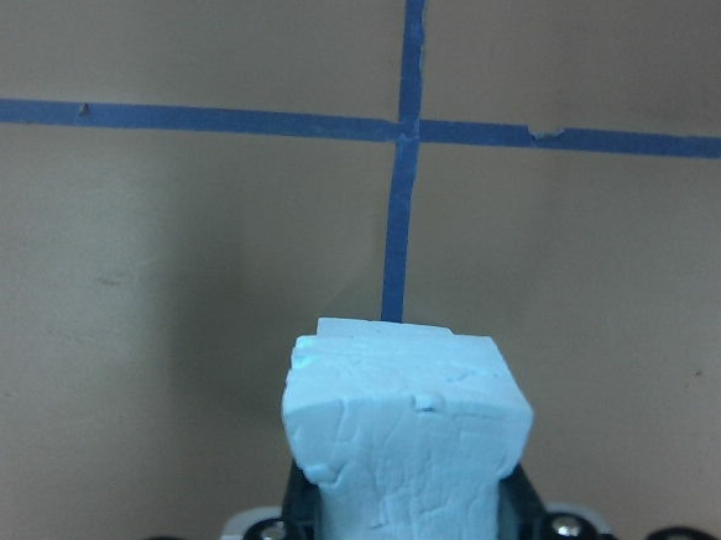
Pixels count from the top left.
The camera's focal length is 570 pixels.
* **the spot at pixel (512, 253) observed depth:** 26.2 cm
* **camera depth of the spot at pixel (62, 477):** 26.6 cm
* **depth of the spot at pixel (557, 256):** 26.4 cm
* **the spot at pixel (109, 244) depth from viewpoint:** 25.0 cm
